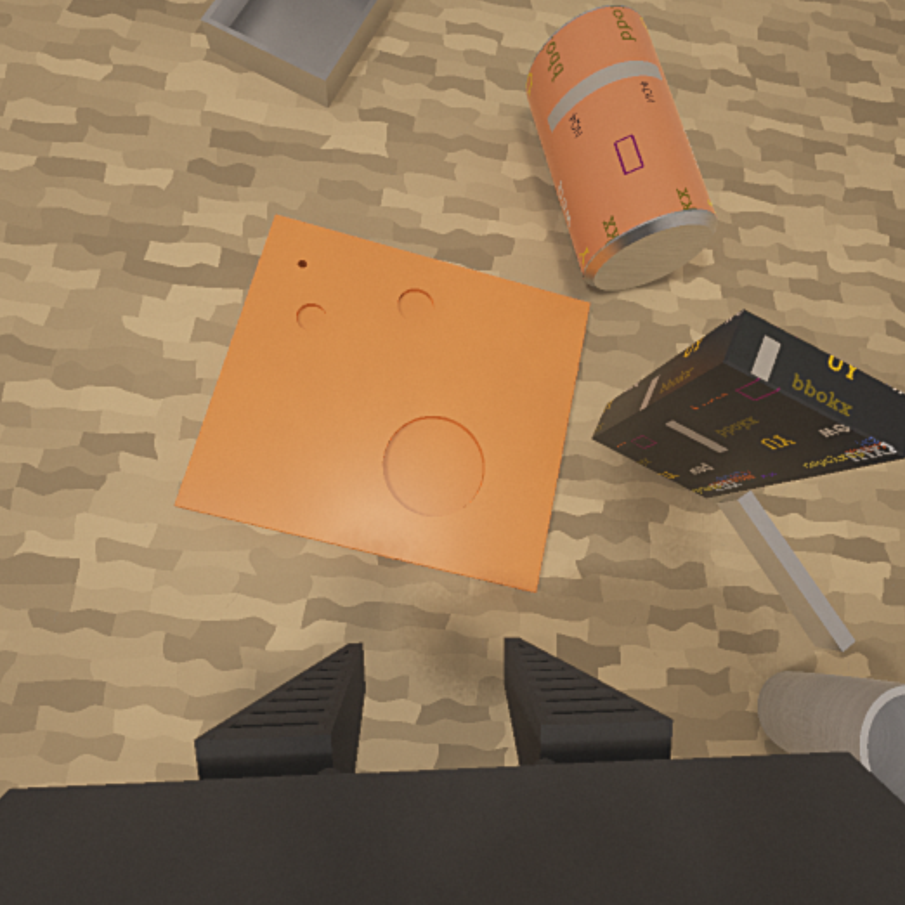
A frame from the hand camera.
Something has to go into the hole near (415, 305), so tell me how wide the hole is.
0.7 inches
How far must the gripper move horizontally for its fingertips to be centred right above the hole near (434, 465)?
2.9 inches
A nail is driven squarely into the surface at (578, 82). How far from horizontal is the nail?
46 degrees
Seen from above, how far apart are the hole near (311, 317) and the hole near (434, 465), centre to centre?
3.8 inches
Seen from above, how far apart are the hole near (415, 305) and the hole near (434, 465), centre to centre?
3.3 inches
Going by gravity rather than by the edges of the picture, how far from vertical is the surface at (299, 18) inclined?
90 degrees
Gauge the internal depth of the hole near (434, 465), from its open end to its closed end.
0.2 inches
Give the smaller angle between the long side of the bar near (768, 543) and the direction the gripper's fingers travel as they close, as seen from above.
60 degrees
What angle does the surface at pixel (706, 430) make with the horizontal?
90 degrees
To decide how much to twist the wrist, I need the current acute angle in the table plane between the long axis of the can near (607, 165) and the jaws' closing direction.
78 degrees
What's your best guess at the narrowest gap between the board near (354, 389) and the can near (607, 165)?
0.3 inches
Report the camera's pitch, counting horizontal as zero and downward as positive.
76 degrees
